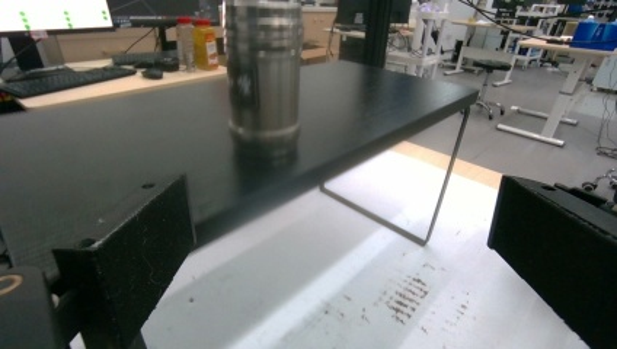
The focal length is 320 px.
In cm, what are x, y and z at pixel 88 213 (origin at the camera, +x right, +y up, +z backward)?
(-9.2, -1.6, -13.1)

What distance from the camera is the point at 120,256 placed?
0.06 meters

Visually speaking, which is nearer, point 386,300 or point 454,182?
point 386,300

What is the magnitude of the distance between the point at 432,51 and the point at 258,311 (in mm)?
2952

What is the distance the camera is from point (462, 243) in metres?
0.45

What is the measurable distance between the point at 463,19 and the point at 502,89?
98.3 cm

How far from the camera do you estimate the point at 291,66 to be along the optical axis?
0.17m

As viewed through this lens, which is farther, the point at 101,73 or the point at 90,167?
the point at 101,73

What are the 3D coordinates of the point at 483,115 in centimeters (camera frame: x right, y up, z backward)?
(167.8, 57.2, -301.8)

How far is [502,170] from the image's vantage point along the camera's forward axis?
2.06m

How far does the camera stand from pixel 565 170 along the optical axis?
82.94 inches

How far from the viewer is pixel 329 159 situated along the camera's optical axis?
193 mm

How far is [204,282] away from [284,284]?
9.4cm

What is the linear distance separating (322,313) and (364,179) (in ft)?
0.98

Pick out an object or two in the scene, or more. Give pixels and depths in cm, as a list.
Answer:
- cup (264, 71): 15.9 cm

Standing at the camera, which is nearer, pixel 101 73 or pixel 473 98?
pixel 473 98

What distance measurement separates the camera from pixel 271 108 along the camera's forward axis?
0.17 metres

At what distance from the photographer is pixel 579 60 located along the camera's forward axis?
2.18 m
